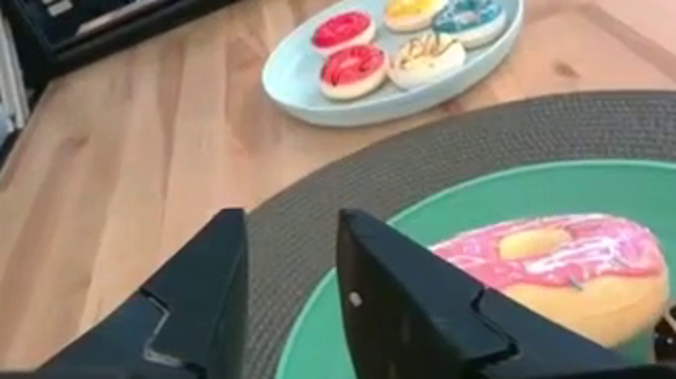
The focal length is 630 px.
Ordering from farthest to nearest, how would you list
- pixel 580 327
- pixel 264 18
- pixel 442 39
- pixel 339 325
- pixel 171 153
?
pixel 264 18, pixel 171 153, pixel 442 39, pixel 339 325, pixel 580 327

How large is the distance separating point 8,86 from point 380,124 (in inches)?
17.56

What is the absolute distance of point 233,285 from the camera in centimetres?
7.7

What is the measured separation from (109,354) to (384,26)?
0.451m

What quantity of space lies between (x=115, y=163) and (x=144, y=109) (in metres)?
0.081

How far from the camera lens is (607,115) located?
1.104 ft

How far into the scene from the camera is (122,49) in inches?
27.18

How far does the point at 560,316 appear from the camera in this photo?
0.188m

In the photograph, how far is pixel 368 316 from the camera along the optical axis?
0.313 feet

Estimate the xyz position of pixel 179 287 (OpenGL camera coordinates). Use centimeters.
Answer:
(-1.9, -1.2, -7.5)

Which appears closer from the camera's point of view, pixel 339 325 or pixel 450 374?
pixel 450 374

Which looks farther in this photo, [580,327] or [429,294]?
[580,327]

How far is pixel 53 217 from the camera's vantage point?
44.4 centimetres

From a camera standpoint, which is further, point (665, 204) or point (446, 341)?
point (665, 204)

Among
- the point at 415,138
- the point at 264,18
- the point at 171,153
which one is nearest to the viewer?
the point at 415,138

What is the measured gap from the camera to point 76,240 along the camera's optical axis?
0.411 metres

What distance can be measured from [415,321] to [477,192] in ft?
0.702

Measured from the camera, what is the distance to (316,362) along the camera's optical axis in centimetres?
24.9

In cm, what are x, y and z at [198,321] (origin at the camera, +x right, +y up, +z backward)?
(-1.5, -1.4, -6.7)

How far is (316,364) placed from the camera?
0.249m

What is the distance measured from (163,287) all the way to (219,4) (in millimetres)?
656

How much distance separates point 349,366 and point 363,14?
0.312m

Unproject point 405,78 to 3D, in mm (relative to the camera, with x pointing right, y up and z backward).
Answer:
(41, 71, -405)
